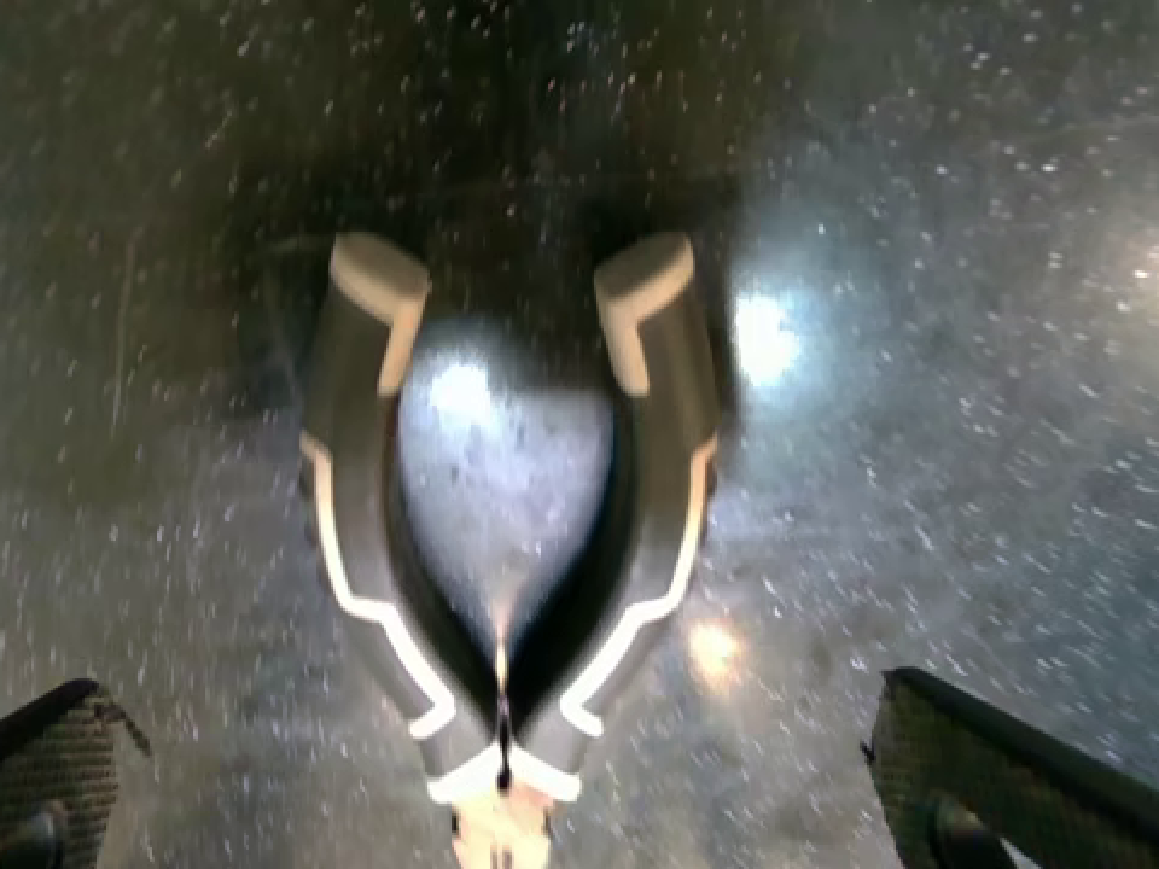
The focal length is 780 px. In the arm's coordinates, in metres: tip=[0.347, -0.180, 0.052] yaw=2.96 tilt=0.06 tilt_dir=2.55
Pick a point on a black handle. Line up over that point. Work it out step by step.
Black handle: pixel (648, 302)
Where the gripper would land: (469, 518)
Gap right in the image ≈ 0.024 m
Gap up in the image ≈ 0.043 m
Image right, in the arm's axes = (cos(yaw), sin(yaw)) = (cos(2.96), sin(2.96)) = (-0.984, 0.181)
Image up, in the arm's axes = (-sin(yaw), cos(yaw)) = (-0.181, -0.984)
Move = gap right × image right + gap up × image up = 0.024 × (-0.984, 0.181) + 0.043 × (-0.181, -0.984) = (-0.031, -0.038) m
New position = tip + move = (0.347, -0.180) + (-0.031, -0.038) = (0.316, -0.218) m
Length of the move = √((-0.031)² + (-0.038)²) = 0.049 m
Lined up to begin with (within 0.02 m)? 0.049 ≥ 0.02, so no
